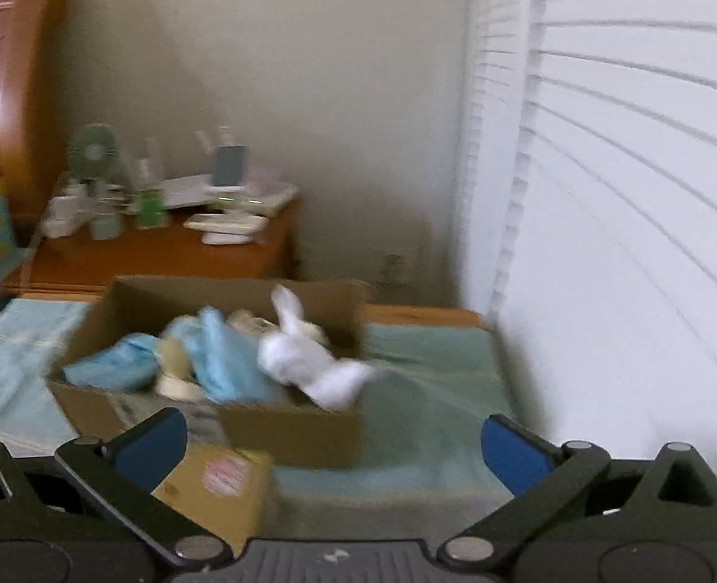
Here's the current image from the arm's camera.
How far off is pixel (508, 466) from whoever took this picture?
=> ~4.3 in.
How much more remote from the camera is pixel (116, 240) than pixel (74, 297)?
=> ~10.5 in.
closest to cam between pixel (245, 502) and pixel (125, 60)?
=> Pixel (245, 502).
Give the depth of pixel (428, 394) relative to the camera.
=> ~14.1 in.
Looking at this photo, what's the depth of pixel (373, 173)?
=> ~36.7 in.
